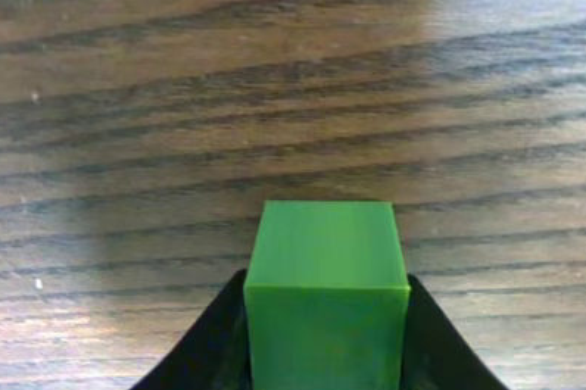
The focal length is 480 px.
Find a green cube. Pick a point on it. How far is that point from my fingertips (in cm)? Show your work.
Where the fingertips would meet: at (324, 300), depth ≈ 9.9 cm
Green cube: at (327, 289), depth ≈ 7.6 cm
Ahead = object depth − fingertip depth = 7.6 − 9.9 = -2.3 cm
Right of the fingertips ≈ 0.0 cm
Down from the fingertips ≈ -0.9 cm
Total distance = √(ahead² + right² + down²) = √((-2.3)² + 0.0² + (-0.9)²) = 2.5 cm
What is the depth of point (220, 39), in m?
0.086
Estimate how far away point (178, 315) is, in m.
0.112
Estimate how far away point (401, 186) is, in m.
0.097
